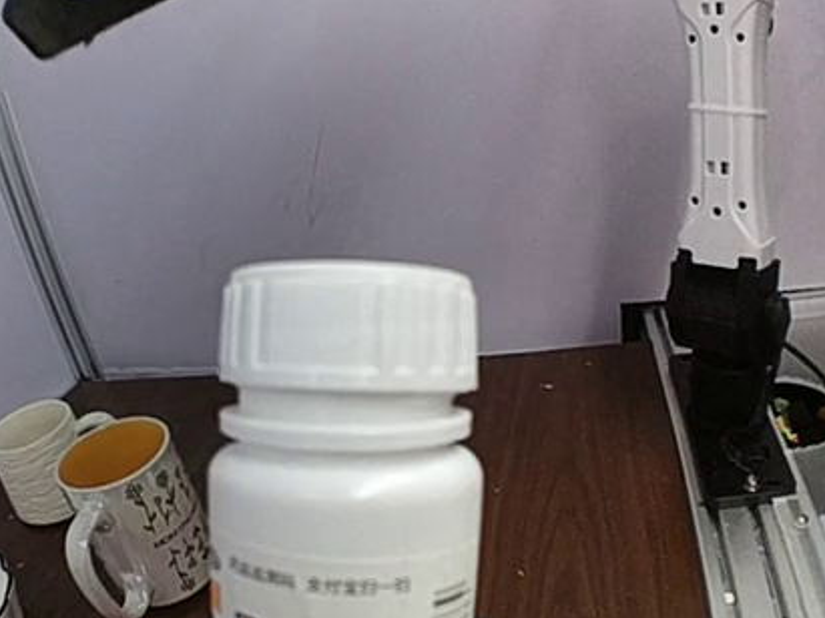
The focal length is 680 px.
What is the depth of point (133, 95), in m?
0.732
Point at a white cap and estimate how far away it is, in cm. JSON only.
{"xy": [318, 326], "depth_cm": 6.6}
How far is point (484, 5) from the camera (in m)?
0.593
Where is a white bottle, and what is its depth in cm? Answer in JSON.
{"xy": [344, 490], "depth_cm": 6.3}
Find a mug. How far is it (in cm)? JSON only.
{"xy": [129, 480], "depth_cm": 40.7}
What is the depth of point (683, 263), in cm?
41.9
